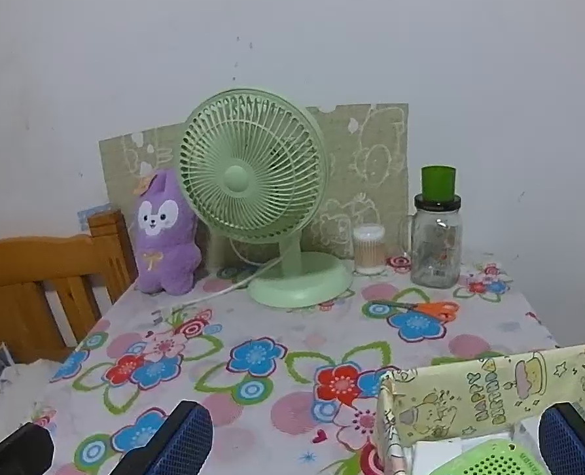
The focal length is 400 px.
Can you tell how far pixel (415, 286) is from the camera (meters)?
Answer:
0.615
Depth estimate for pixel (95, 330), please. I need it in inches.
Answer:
24.3
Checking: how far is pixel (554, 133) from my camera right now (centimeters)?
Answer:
62.2
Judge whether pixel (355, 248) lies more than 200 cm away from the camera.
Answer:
No.
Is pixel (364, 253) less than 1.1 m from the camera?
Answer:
Yes.
